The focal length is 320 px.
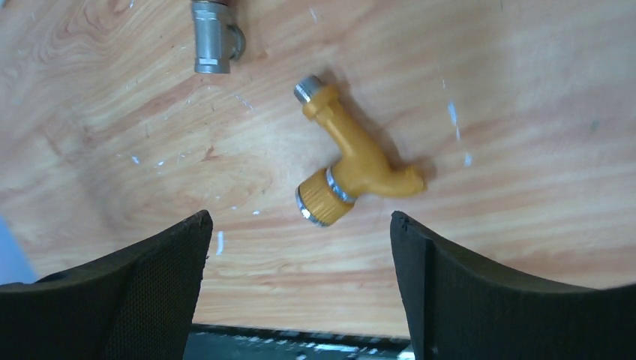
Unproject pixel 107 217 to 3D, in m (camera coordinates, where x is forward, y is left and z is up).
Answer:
(0.434, 0.281, -0.053)

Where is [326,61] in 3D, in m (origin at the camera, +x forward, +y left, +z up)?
(0.227, -0.008, 0.082)

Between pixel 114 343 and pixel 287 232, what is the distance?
0.730 ft

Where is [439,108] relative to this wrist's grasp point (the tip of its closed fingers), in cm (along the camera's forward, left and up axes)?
(5.6, -8.5, 6.4)

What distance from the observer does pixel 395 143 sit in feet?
0.740

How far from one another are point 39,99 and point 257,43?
35.0 cm

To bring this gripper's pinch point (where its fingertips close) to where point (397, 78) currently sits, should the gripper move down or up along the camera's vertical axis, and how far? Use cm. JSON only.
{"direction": "up", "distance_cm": 8.5}

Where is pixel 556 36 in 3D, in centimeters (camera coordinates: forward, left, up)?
(16.8, -12.7, 7.5)

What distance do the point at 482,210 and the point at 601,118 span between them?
3.18 inches

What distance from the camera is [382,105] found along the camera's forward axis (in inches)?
8.68

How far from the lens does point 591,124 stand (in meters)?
0.174

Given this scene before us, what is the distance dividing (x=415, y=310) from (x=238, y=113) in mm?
217

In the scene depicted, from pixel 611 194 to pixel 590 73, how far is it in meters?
0.069

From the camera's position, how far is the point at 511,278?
7.6 cm

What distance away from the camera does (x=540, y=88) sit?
0.585 ft

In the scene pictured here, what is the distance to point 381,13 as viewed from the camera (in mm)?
202

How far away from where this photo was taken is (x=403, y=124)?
21.9cm

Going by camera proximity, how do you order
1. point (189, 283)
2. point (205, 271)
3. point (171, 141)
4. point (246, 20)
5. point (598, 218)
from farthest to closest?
1. point (205, 271)
2. point (171, 141)
3. point (246, 20)
4. point (598, 218)
5. point (189, 283)

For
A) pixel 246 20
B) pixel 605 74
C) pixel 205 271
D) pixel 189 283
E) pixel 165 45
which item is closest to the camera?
pixel 189 283

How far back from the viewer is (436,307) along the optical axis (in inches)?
3.74

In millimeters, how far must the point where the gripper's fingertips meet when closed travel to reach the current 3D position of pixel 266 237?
172

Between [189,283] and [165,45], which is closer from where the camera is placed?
[189,283]

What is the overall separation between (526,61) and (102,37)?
14.46 inches

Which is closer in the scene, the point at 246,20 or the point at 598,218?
the point at 598,218

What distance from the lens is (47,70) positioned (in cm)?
37.9

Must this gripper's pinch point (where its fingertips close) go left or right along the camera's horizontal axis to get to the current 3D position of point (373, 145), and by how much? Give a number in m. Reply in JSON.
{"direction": "right", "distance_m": 0.046}
